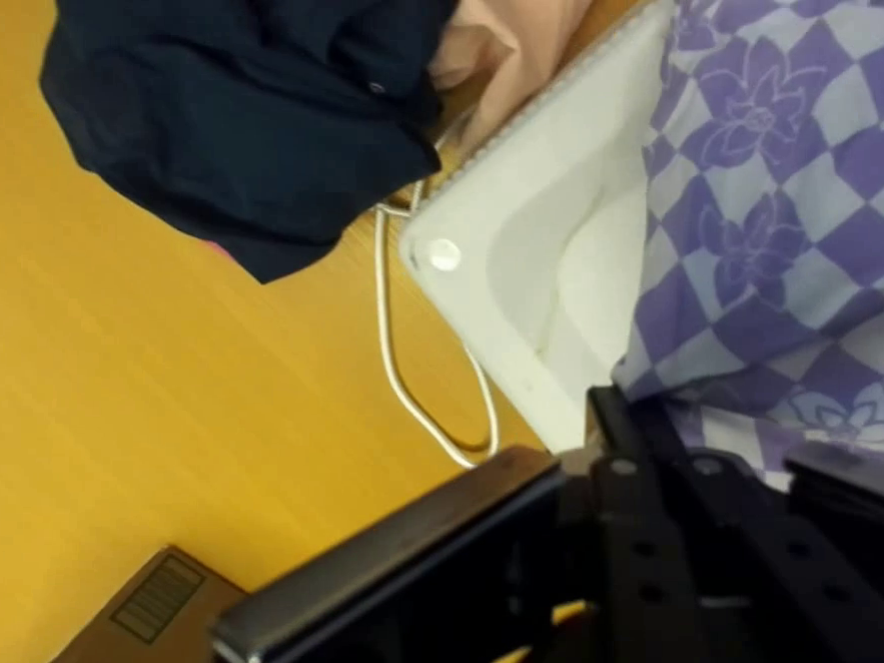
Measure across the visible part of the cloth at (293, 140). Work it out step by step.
Physical size ≈ 17.0 cm
Endpoints: (68, 140), (425, 140)
Size in pixels = 425 - 68 = 357 px
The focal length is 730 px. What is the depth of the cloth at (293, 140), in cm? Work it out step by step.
Distance = focal length × physical size / size in pixels = 730 × 17.0 / 357 = 34.8 cm
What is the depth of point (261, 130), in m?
0.35
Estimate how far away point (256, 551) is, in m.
0.61
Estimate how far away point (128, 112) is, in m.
0.35
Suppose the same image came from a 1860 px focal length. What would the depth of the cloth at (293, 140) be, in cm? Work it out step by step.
Distance = focal length × physical size / size in pixels = 1860 × 17.0 / 357 = 88.6 cm
